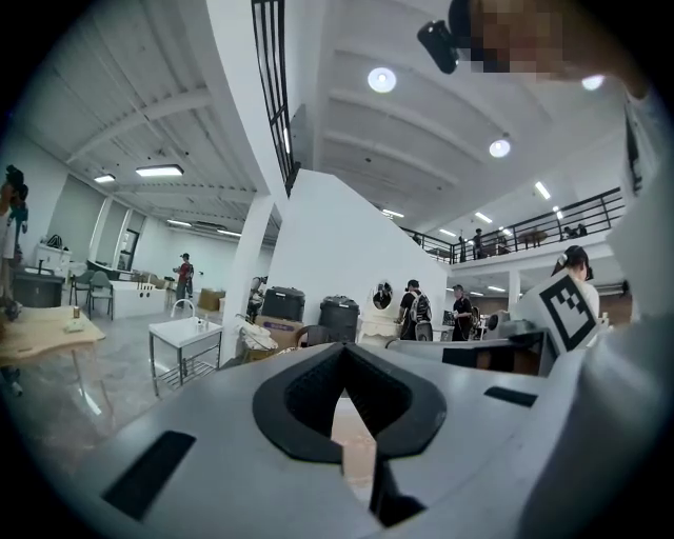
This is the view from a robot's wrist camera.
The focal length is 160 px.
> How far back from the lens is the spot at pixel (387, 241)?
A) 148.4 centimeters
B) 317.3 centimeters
B)
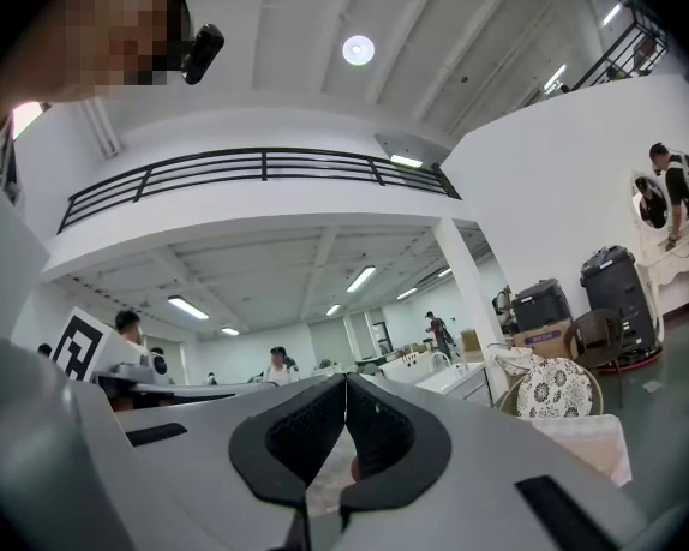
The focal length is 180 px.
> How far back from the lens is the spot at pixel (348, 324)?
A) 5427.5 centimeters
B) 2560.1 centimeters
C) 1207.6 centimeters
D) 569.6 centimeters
D)
